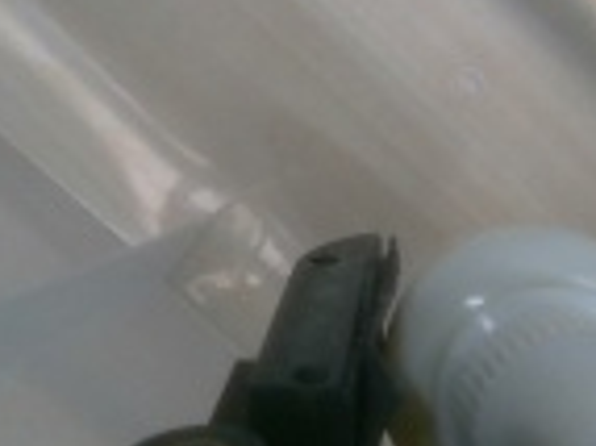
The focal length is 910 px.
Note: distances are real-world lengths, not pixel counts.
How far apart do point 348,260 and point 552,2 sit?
0.088 metres

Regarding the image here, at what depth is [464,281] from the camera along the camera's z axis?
3.41 inches

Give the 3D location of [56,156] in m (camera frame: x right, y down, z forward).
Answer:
(-0.047, -0.013, 0.189)

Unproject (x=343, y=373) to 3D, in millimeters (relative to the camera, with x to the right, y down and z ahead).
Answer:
(4, 13, 76)

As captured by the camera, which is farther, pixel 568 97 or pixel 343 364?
pixel 568 97

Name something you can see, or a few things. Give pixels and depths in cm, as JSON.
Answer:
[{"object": "small white bottle", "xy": [539, 381], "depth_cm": 7.3}]

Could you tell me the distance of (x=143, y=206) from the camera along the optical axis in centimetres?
18.8

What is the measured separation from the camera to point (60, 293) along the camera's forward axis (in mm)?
193

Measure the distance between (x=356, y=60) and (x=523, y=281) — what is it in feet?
0.326

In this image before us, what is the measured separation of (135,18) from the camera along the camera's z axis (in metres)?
0.183

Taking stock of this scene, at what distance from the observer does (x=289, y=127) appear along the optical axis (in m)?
0.180

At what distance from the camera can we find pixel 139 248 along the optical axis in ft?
0.620

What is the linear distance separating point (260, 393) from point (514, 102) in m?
0.114

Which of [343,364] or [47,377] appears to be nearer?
[343,364]

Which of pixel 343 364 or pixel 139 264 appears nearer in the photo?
pixel 343 364

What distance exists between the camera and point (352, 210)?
0.592 ft

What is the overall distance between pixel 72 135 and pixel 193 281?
37mm

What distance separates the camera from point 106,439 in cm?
19.6
